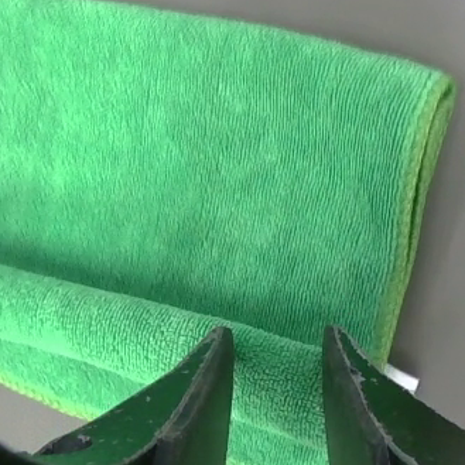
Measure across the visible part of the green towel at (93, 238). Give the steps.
Real span: about 14.6 cm
Edge pixels: (52, 405), (152, 9)
Span in the image = sqrt((152 - 52)^2 + (405 - 9)^2) = 408 px
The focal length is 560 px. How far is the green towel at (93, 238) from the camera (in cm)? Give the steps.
Depth = focal length * real span / span in the image = 560 * 14.6 / 408 = 20.0 cm
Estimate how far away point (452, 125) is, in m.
0.167
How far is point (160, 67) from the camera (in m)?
0.179
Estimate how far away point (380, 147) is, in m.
0.152
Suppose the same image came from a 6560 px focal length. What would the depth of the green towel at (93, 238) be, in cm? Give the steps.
Depth = focal length * real span / span in the image = 6560 * 14.6 / 408 = 234.7 cm
